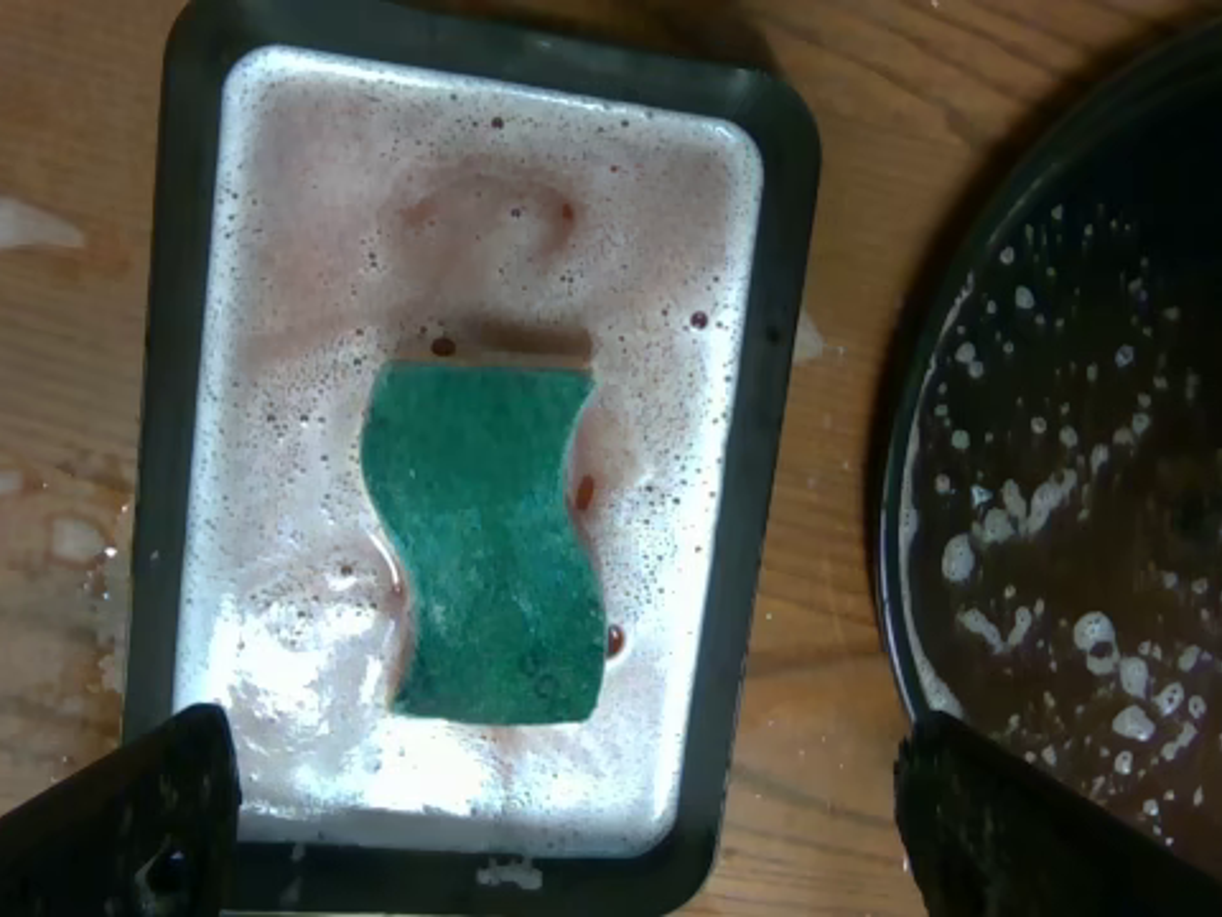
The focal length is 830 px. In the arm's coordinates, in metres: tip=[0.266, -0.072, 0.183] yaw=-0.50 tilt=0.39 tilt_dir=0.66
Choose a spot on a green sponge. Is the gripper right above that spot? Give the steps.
Green sponge: pixel (469, 424)
Where the gripper would land: (483, 517)
Error right in the picture ≈ -0.004 m
Error up in the picture ≈ 0.028 m
Picture right, in the arm's axes = (cos(yaw), sin(yaw)) = (cos(-0.50), sin(-0.50)) = (0.878, -0.479)
Picture up, in the arm's axes = (-sin(yaw), cos(yaw)) = (0.479, 0.878)
Move = error right × picture right + error up × picture up = -0.004 × (0.878, -0.479) + 0.028 × (0.479, 0.878) = (0.010, 0.027) m
New position = tip + move = (0.266, -0.072) + (0.010, 0.027) = (0.276, -0.045) m
Distance to move = √(0.010² + 0.027²) = 0.029 m
Lined up (within 0.02 m)? 0.029 ≥ 0.02, so no
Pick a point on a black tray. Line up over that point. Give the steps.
Black tray: pixel (339, 877)
Where the gripper would land: (483, 517)
Error right in the picture ≈ -0.047 m
Error up in the picture ≈ -0.122 m
Picture right, in the arm's axes = (cos(yaw), sin(yaw)) = (cos(-0.50), sin(-0.50)) = (0.878, -0.479)
Picture up, in the arm's axes = (-sin(yaw), cos(yaw)) = (0.479, 0.878)
Move = error right × picture right + error up × picture up = -0.047 × (0.878, -0.479) + (-0.122) × (0.479, 0.878) = (-0.100, -0.085) m
New position = tip + move = (0.266, -0.072) + (-0.100, -0.085) = (0.166, -0.157) m
Distance to move = √((-0.100)² + (-0.085)²) = 0.131 m
Lined up already (within 0.02 m)? 0.131 ≥ 0.02, so no
